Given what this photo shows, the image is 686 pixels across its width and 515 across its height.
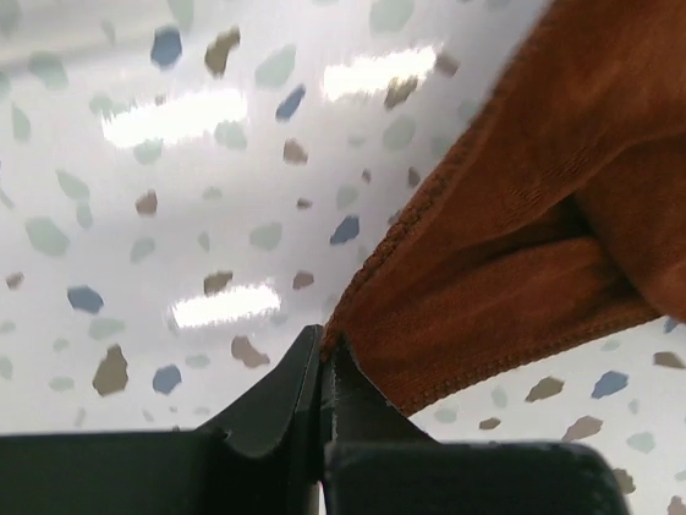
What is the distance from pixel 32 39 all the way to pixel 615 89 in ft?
0.724

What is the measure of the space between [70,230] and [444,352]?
6.49 inches

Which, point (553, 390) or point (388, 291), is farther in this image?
point (553, 390)

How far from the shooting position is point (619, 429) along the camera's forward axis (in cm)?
23.4

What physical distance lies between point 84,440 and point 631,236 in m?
0.177

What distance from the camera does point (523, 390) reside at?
0.228 metres

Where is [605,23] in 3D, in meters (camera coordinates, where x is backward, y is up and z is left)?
(-0.153, 0.076, -0.086)

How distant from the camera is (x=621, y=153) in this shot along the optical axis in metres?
0.166

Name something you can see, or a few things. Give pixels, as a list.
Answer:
- towel [564, 193]

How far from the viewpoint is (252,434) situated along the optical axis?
2.82 inches

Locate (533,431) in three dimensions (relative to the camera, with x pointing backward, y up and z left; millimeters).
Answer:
(-233, -86, -95)

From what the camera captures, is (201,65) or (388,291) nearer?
(388,291)

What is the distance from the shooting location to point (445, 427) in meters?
0.232

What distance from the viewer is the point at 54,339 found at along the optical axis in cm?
21.7

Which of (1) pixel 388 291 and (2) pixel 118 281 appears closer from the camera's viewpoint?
(1) pixel 388 291

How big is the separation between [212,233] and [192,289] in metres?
0.027

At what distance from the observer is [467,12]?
19.0cm

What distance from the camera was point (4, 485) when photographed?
0.031 m
